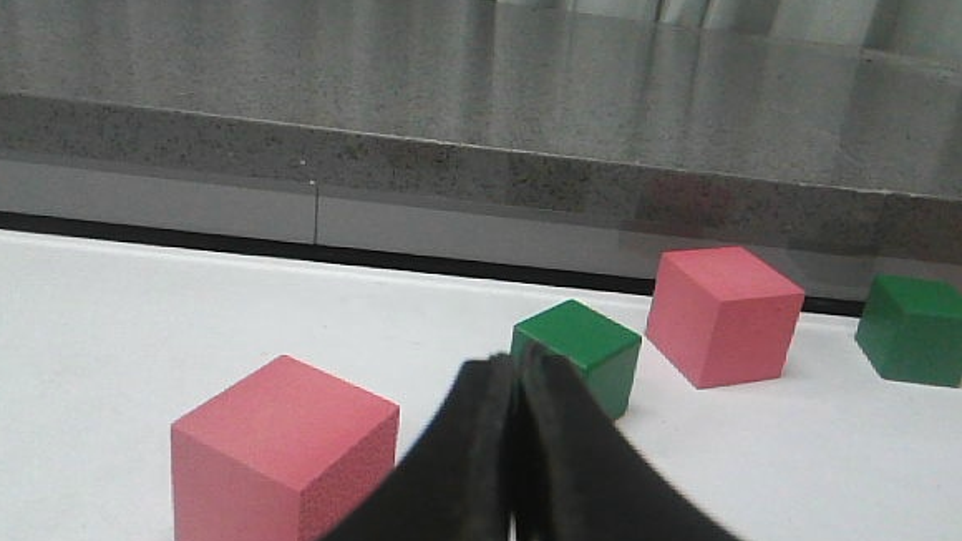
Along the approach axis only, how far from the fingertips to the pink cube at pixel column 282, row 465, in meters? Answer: 0.146 meters
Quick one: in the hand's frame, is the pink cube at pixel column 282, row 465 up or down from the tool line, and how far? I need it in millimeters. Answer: 109 millimeters down
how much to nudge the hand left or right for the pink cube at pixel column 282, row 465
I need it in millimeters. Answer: 79 millimeters left
